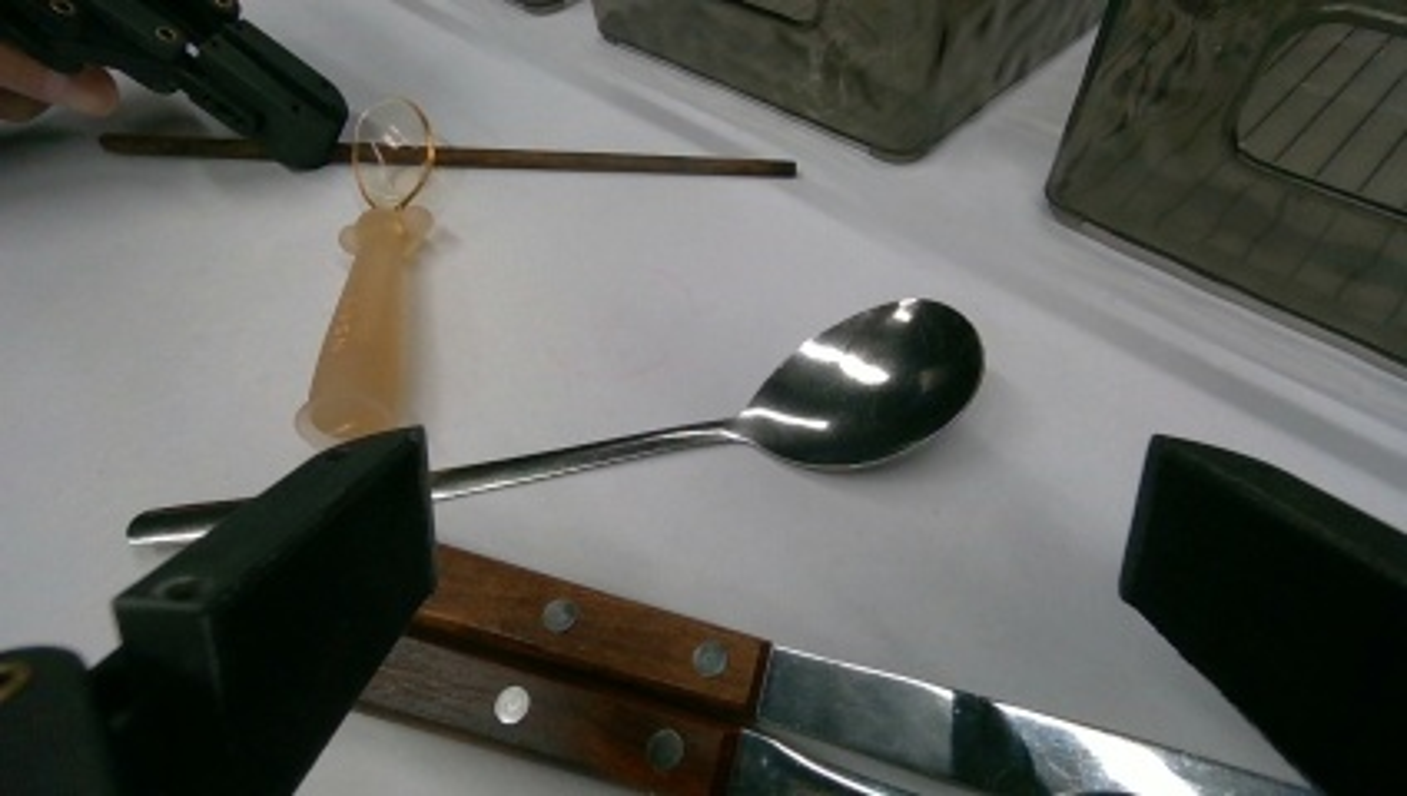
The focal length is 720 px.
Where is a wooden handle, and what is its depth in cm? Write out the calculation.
Position in the image: (499, 608)
Opposite edges: (581, 671), (604, 595)
Size in pixels = √((604 - 581)² + (671 - 595)²) = 79 px
True size ≈ 1.3 cm
Distance = focal length × true size / size in pixels = 720 × 1.3 / 79 = 11.8 cm
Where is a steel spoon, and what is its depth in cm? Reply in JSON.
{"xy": [877, 383], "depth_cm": 14.2}
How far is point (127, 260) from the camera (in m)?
0.222
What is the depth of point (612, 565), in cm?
14.2
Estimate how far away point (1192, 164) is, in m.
0.159
